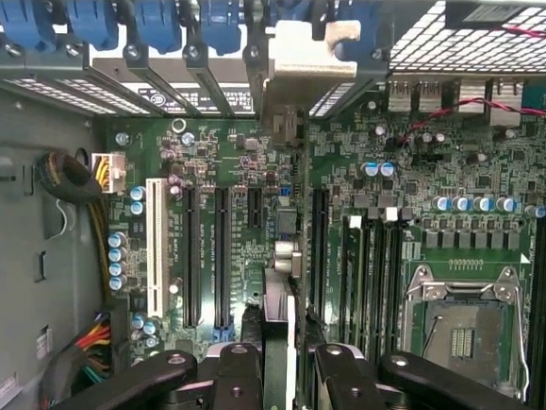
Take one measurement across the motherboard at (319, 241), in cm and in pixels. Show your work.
Actual size ≈ 27.4 cm
Edges: (110, 226), (534, 257)
Size in pixels = √((534 - 110)² + (257 - 226)²) = 425 px
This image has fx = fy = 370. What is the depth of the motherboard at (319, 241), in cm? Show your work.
Depth = focal length · actual size / size in pixels = 370 · 27.4 / 425 = 23.9 cm
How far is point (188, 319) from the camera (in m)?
0.240
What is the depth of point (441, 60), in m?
0.176
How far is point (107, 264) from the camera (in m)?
0.240
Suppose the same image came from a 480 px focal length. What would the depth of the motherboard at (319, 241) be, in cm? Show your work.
Depth = focal length · actual size / size in pixels = 480 · 27.4 / 425 = 30.9 cm
